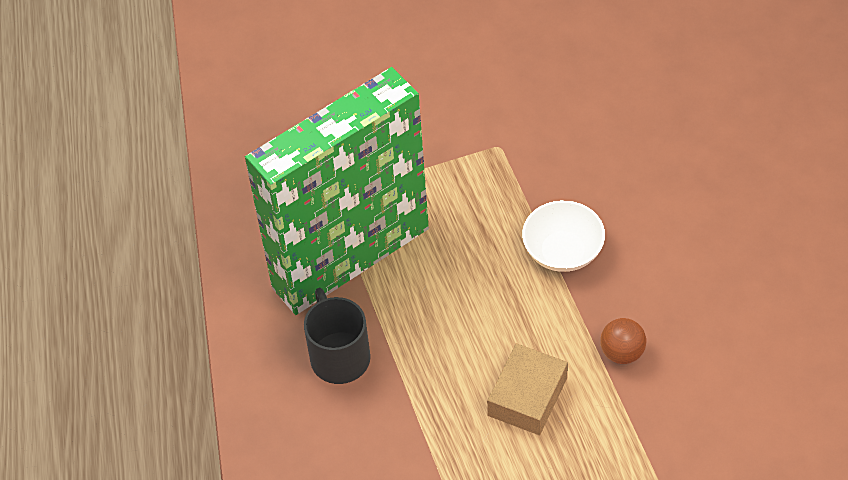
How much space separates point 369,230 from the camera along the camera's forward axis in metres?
2.312

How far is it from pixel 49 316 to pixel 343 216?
115.7 centimetres

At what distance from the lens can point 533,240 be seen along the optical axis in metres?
2.370

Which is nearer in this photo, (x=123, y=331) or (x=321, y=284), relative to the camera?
(x=321, y=284)

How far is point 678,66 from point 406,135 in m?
0.510

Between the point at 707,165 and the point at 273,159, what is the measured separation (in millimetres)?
639

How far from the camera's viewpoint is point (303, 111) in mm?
2528

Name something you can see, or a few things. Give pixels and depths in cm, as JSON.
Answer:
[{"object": "box", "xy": [527, 389], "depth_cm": 221.6}, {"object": "mug", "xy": [337, 339], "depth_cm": 231.0}]

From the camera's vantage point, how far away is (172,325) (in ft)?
10.579

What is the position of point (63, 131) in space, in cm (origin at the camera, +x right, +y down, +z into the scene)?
(-68.6, -20.7, 348.5)

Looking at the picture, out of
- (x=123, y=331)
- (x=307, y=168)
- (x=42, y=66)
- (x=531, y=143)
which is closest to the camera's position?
(x=307, y=168)

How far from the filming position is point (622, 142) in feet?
8.113

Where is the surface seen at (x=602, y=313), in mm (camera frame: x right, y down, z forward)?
(226, 93, 2320)

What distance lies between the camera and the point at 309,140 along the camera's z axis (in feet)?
7.019

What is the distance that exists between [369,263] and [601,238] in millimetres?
300

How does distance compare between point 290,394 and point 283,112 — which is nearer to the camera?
point 290,394

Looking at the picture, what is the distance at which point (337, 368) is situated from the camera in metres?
2.247

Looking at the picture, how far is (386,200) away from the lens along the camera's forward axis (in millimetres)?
2290
